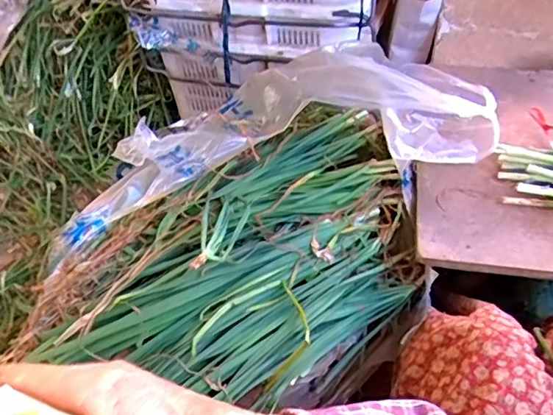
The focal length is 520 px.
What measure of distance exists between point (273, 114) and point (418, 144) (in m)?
0.229

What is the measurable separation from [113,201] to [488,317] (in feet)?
1.528

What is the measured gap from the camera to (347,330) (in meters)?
0.564

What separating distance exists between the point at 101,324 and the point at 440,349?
331 mm

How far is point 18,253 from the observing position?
46.32 inches

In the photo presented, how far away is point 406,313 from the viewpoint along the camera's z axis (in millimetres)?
633

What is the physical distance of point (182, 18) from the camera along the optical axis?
3.568ft

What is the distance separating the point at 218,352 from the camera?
50.6 centimetres

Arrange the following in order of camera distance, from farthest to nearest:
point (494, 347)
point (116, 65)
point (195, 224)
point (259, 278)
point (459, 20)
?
point (116, 65)
point (459, 20)
point (195, 224)
point (259, 278)
point (494, 347)

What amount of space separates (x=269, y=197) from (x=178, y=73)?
630 millimetres

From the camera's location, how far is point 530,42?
4.276 feet

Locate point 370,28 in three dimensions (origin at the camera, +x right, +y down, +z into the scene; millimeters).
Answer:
(181, -345, 999)

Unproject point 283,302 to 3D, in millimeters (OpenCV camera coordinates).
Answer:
(7, 100, 549)

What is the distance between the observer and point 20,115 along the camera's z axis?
1.414m

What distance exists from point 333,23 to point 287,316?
699mm

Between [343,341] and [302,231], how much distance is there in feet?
0.453

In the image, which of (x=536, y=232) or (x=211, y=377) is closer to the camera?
(x=211, y=377)

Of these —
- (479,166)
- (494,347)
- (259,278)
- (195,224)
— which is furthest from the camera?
(479,166)

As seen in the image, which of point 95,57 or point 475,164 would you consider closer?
point 475,164

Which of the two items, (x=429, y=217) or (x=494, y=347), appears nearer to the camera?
(x=494, y=347)

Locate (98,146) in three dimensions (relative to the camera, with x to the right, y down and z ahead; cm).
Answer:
(-47.5, -16.3, 138.1)

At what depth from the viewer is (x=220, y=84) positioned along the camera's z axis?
117.5cm

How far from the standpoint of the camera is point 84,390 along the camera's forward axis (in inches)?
8.71
